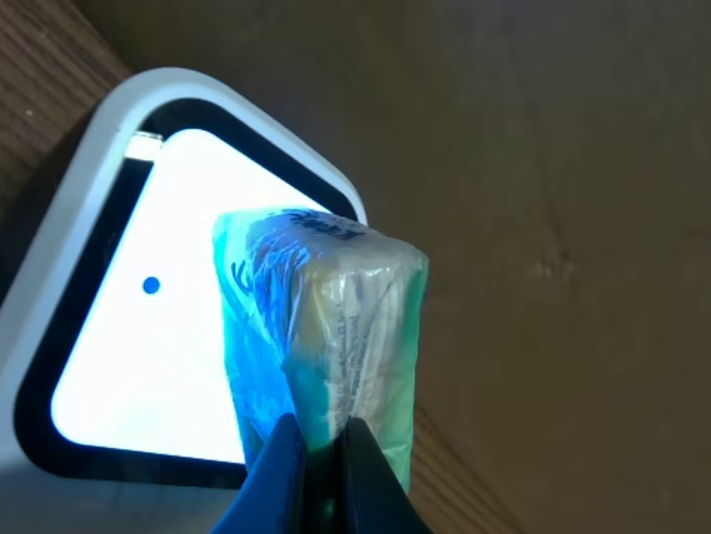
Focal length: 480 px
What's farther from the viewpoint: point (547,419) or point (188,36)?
Point (547,419).

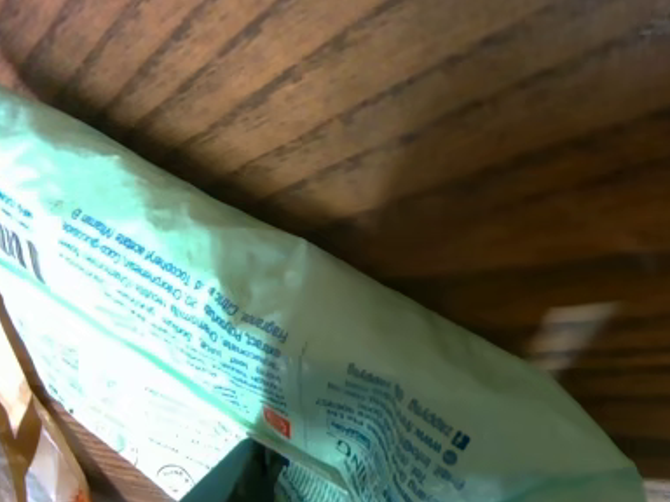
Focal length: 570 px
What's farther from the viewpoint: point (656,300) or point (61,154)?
Point (61,154).

